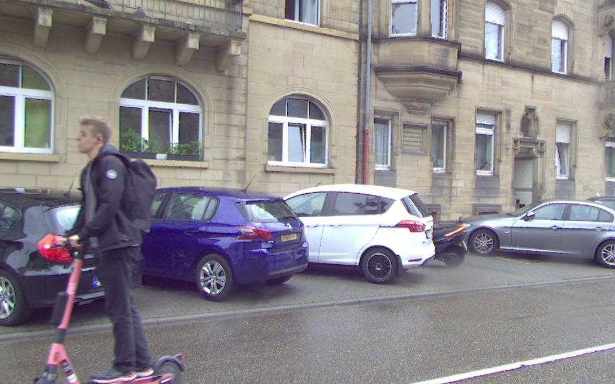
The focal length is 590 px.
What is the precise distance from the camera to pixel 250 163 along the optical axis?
15.1 metres

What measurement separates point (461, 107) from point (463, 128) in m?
0.68

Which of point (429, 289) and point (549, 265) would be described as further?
point (549, 265)

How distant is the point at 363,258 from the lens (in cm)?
988

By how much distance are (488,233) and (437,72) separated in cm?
541

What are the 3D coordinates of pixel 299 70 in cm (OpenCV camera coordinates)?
(-22, -316, 1587)

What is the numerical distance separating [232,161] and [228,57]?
2409 millimetres

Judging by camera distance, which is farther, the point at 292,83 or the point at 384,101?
the point at 384,101

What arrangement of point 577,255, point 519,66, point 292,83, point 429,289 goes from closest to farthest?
point 429,289 → point 577,255 → point 292,83 → point 519,66

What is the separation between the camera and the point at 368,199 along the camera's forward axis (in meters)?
9.98

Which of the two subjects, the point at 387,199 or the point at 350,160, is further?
the point at 350,160

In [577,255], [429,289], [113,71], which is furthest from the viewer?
[577,255]

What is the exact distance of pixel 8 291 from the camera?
21.1 ft

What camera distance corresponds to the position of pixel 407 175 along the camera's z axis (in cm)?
1796

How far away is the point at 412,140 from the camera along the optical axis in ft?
60.0

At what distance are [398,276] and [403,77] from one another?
854 cm

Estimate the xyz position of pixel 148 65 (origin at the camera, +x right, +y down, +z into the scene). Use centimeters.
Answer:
(-360, -275, 1330)

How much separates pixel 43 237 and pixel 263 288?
3.44m

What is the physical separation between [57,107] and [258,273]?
22.4 ft

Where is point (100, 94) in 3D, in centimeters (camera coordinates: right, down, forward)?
(-450, -203, 1276)

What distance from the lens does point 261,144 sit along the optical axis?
50.3 ft

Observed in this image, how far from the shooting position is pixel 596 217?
13227mm

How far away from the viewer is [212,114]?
46.3 feet
